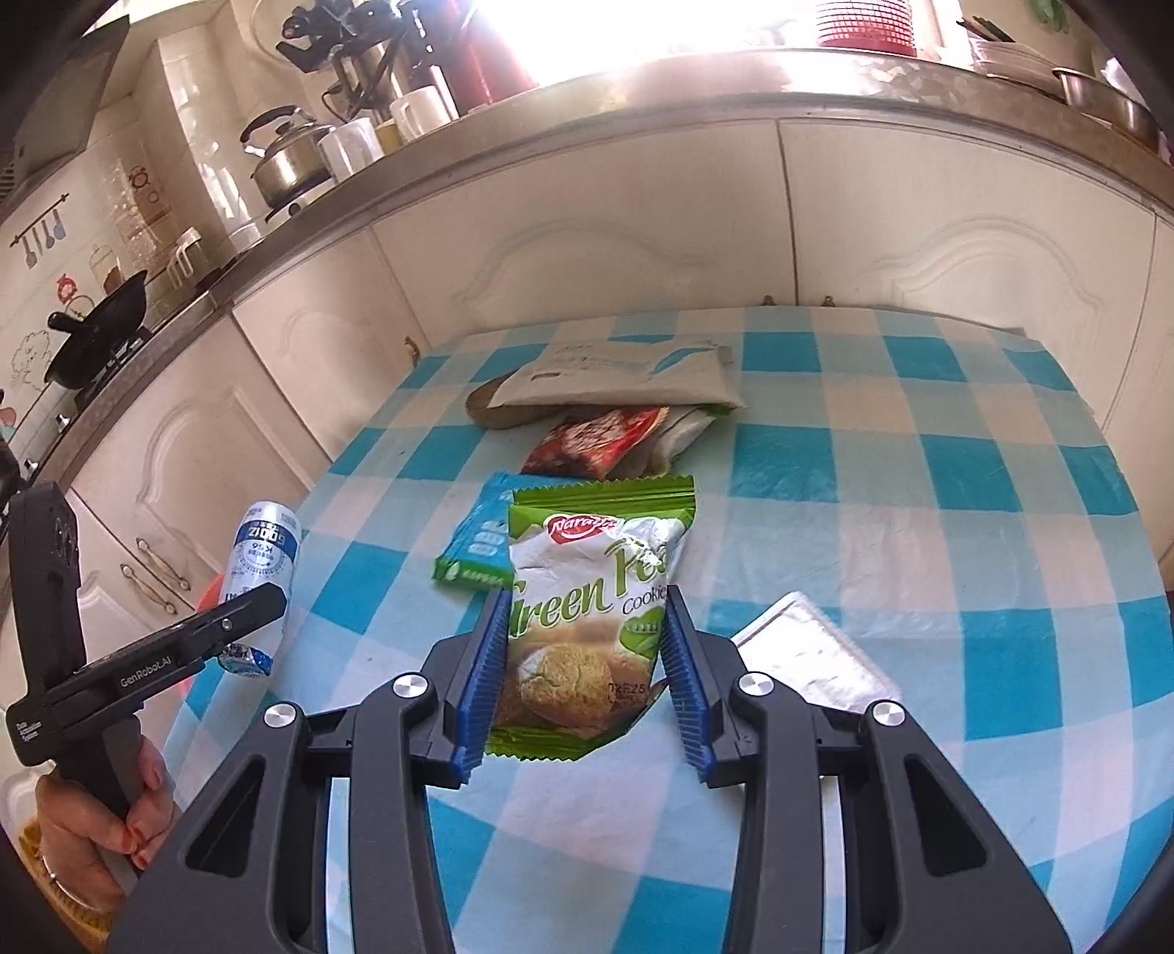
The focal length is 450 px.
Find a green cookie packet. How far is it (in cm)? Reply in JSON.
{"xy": [593, 551], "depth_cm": 11.2}
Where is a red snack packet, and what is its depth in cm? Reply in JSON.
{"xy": [588, 445], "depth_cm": 22.5}
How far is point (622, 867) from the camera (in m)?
0.11
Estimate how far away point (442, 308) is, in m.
0.45
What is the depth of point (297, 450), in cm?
73.4
